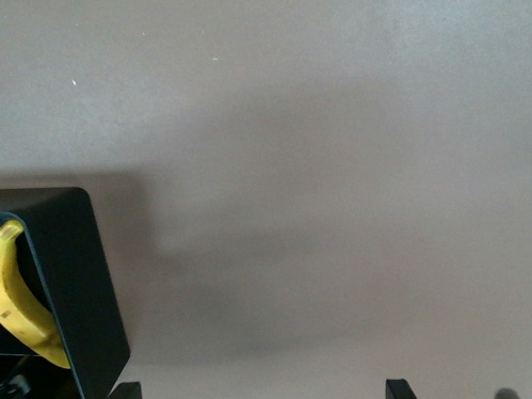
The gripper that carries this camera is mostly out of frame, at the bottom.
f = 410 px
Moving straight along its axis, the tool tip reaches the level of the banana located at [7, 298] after 10.2 inches.
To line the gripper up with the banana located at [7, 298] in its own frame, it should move 11.0 inches to the left and 1.3 inches down.
